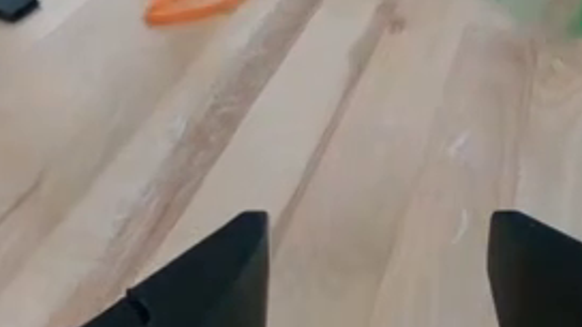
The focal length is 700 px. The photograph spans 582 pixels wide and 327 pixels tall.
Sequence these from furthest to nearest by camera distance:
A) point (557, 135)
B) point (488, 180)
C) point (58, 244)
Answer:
point (557, 135) → point (488, 180) → point (58, 244)

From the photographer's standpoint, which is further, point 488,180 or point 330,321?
point 488,180

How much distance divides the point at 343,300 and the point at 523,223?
0.191m

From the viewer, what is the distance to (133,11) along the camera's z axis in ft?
1.430

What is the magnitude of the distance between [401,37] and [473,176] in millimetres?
123

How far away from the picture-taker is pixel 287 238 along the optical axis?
1.008 ft

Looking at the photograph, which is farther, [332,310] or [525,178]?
[525,178]

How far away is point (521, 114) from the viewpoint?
374 mm

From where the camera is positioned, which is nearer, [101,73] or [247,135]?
[247,135]

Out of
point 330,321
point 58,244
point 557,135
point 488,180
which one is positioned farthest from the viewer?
point 557,135

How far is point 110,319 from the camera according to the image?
0.071 metres

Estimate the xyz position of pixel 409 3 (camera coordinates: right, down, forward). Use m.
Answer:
(0.079, -0.107, 0.455)

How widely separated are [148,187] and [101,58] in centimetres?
11.0

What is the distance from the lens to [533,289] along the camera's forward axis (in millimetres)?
89

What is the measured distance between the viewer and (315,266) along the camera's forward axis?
296 mm

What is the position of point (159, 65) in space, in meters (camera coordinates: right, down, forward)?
(-0.075, -0.057, 0.397)

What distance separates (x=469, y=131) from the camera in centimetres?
36.2

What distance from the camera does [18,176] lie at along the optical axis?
329mm

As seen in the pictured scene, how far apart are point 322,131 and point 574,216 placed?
0.129 meters

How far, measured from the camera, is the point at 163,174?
1.091 feet

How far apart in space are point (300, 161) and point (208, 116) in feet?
0.190

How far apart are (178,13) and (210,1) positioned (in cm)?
2.9

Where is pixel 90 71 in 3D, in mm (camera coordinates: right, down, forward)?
(-112, -52, 390)
